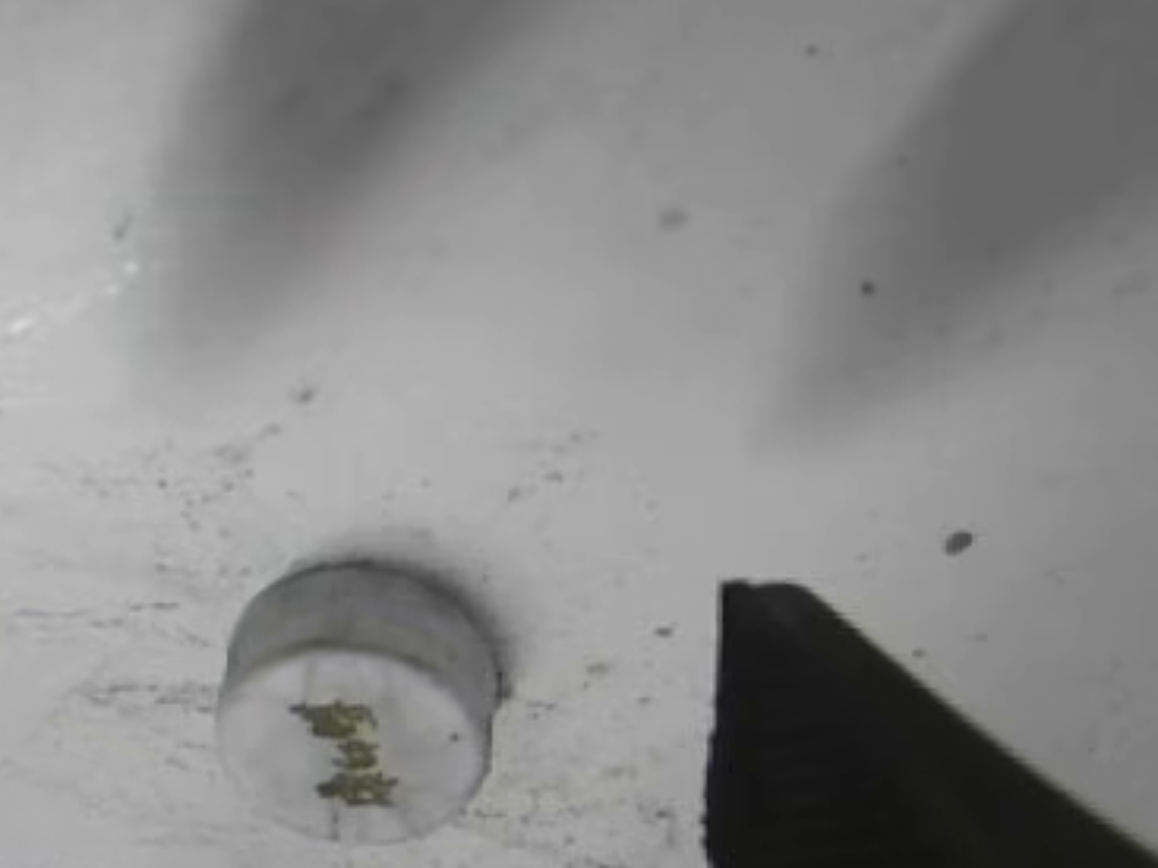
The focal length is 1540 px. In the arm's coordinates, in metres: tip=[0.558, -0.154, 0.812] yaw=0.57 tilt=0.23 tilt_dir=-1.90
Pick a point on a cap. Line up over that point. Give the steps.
Cap: at (358, 692)
Going straight down, the gripper lands at: (410, 445)
Offset right in the image ≈ -0.004 m
Offset up in the image ≈ -0.023 m
Image right, in the arm's axes = (cos(yaw), sin(yaw)) = (cos(0.57), sin(0.57)) = (0.842, 0.540)
Image up, in the arm's axes = (-sin(yaw), cos(yaw)) = (-0.540, 0.842)
Move = offset right × image right + offset up × image up = -0.004 × (0.842, 0.540) + (-0.023) × (-0.540, 0.842) = (0.009, -0.022) m
Goal = tip + move = (0.558, -0.154) + (0.009, -0.022) = (0.567, -0.176) m
Distance to move = √(0.009² + (-0.022)²) = 0.024 m
Lined up before moving (within 0.02 m)? 0.024 ≥ 0.02, so no
